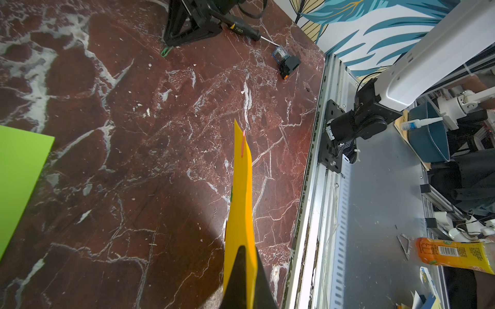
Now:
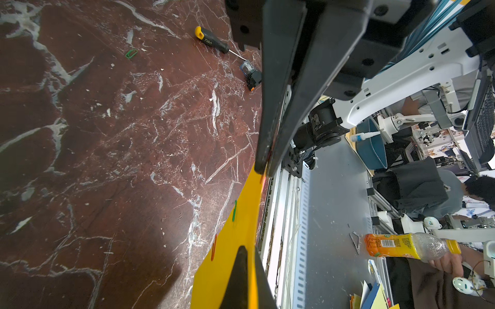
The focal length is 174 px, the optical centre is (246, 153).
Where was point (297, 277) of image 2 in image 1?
[335, 279]
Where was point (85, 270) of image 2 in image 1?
[135, 258]
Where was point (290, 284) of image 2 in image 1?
[327, 287]
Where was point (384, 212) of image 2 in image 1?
[443, 213]
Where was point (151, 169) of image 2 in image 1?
[187, 165]
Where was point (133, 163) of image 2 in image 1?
[171, 161]
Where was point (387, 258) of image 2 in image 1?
[446, 267]
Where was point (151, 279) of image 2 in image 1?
[190, 271]
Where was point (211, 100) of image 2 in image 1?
[243, 92]
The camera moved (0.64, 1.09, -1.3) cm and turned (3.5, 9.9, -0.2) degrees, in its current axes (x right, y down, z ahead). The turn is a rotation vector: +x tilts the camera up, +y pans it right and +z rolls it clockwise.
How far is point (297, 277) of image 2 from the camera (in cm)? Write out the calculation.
In image 1: (335, 279)
Lens distortion: small, but non-square pixels can throw off triangulation
Depth ≈ 35.8 cm
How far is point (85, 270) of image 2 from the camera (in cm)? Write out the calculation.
In image 1: (135, 258)
Lens distortion: small, but non-square pixels can throw off triangulation
Depth ≈ 18.4 cm
